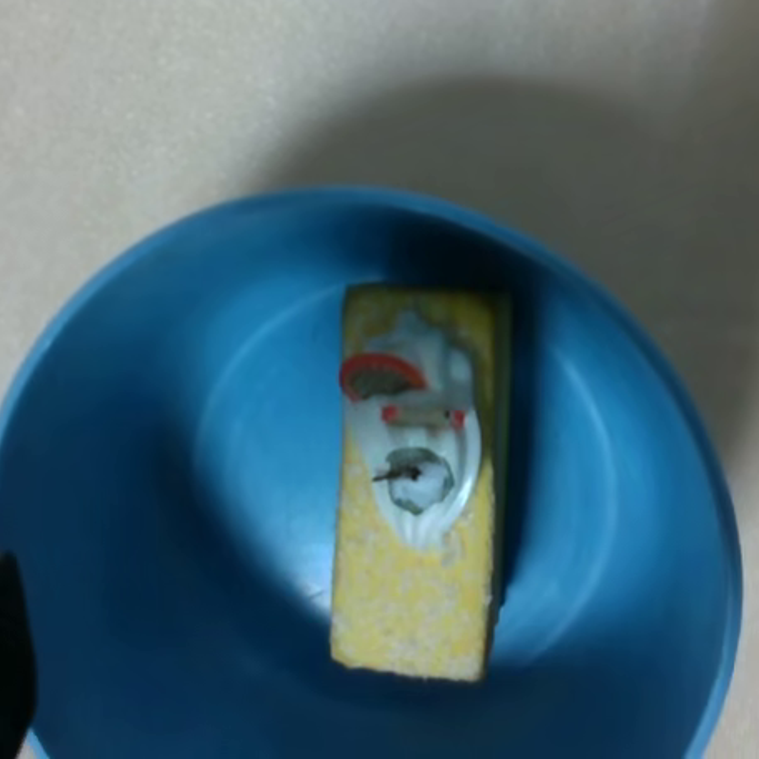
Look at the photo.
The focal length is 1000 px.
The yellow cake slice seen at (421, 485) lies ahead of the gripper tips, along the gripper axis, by 0.036 m.
